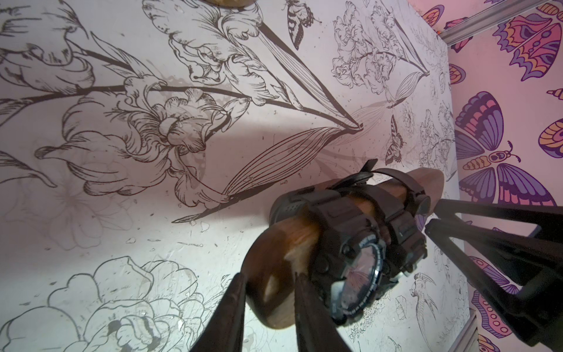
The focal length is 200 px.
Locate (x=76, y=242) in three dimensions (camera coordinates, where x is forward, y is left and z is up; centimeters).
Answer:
(11.6, 11.5, -3.9)

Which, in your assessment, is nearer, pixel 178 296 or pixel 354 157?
pixel 178 296

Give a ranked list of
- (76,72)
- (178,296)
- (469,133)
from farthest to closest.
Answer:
(469,133), (178,296), (76,72)

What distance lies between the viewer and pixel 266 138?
0.196m

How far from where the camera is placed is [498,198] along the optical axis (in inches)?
20.08

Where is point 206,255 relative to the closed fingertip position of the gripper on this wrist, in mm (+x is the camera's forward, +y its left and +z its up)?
(62, 53, -12)

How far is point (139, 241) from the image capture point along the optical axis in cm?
13.3

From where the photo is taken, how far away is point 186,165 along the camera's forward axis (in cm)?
15.3

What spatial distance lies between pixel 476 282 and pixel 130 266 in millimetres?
243

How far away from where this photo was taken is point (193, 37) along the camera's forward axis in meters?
0.162

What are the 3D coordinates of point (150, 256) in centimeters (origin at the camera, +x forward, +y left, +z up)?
(13.6, 8.4, -5.4)

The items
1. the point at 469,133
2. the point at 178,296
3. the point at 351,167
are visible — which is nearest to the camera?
the point at 178,296

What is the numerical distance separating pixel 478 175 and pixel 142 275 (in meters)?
0.771

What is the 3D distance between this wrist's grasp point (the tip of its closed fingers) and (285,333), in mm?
141

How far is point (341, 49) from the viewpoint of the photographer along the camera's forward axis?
27.6cm

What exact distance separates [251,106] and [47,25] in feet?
0.445

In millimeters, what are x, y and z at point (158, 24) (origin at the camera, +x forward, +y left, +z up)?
(148, 85, 104)

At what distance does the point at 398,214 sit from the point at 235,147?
137 millimetres

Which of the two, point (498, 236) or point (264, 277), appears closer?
point (264, 277)

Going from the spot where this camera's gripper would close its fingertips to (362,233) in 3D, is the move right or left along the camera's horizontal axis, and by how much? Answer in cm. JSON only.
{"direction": "right", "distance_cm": 4.6}

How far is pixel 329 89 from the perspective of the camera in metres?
0.256

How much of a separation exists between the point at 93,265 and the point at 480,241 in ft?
0.840

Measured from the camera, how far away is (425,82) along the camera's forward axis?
1.479 feet

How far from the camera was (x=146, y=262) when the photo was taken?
0.135m

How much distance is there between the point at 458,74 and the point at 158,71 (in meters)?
0.783

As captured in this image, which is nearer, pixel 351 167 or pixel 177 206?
pixel 177 206

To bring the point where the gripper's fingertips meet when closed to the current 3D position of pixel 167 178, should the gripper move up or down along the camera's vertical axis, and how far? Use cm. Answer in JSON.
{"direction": "up", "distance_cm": 4.6}
